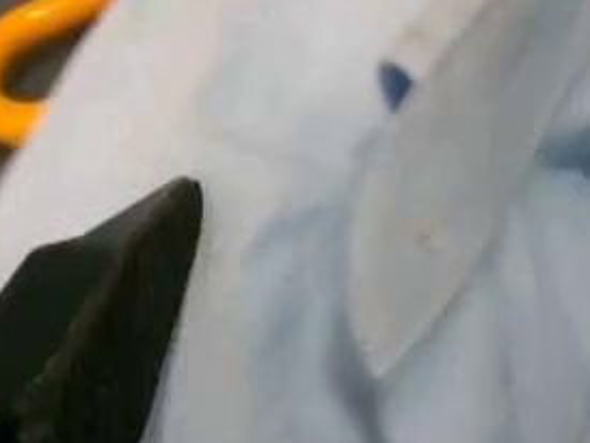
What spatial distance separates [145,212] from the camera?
0.115 m

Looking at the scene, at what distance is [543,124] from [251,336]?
64 mm

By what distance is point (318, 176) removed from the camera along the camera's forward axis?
0.448 feet

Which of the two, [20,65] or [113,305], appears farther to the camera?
[20,65]

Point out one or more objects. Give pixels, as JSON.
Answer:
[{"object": "orange plastic hanger", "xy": [61, 3]}]

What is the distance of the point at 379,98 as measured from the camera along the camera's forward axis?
0.477 feet

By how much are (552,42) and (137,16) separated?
0.299ft

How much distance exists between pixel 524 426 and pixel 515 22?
54 millimetres

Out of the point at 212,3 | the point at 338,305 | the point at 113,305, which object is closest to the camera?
the point at 113,305

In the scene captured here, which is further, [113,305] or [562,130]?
[562,130]

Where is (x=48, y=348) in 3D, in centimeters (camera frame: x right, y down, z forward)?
(-2.9, 1.2, 8.9)

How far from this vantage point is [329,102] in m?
0.145

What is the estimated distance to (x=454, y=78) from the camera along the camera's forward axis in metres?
0.118

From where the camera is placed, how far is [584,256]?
0.132 metres

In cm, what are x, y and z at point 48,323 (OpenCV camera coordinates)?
(-3.1, 1.0, 9.4)

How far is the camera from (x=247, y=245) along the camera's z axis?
0.131 m

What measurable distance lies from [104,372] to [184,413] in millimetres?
27

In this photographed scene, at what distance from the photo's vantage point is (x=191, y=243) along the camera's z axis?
0.127 m
